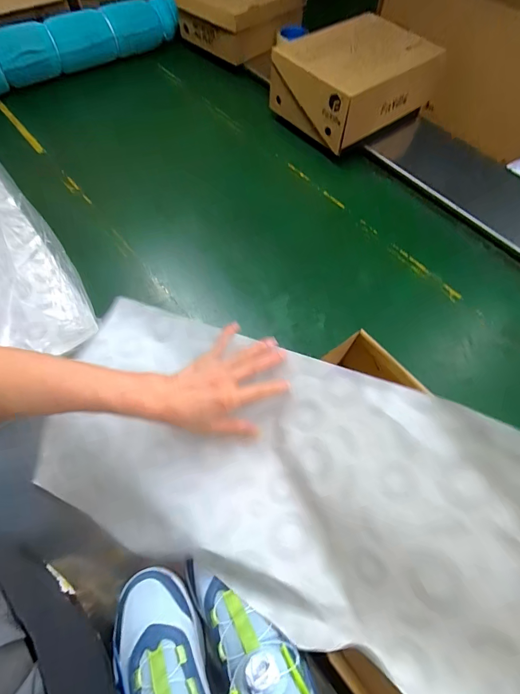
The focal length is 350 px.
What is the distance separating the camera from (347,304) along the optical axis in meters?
0.812

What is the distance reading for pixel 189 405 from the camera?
382mm

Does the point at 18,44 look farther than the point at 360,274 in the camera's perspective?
Yes

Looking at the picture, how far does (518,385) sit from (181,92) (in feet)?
3.846

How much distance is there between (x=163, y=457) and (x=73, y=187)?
2.350 ft

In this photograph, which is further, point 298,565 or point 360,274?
point 360,274

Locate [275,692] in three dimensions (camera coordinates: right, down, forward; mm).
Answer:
(13, 300, 303)

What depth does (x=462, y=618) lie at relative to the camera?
0.274m

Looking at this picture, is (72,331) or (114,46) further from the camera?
(114,46)

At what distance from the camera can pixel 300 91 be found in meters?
0.836

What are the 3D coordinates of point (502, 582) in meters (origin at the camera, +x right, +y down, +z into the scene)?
(0.185, 0.179, 0.264)

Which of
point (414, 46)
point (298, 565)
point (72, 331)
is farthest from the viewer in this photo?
point (414, 46)

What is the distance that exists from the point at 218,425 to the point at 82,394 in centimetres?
14.3

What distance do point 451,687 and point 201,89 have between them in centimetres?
129.4

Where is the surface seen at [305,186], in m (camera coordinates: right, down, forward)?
(0.132, -0.457, 1.013)

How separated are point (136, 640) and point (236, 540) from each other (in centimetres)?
14.8

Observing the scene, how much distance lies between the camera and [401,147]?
1036 millimetres

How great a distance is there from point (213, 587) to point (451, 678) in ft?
0.765

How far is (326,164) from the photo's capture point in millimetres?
935

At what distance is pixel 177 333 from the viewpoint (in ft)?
1.570

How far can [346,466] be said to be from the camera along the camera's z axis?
36.9 cm

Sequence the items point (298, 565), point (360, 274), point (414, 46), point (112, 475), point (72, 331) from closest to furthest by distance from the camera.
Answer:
1. point (298, 565)
2. point (112, 475)
3. point (72, 331)
4. point (360, 274)
5. point (414, 46)

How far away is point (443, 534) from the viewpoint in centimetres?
30.0
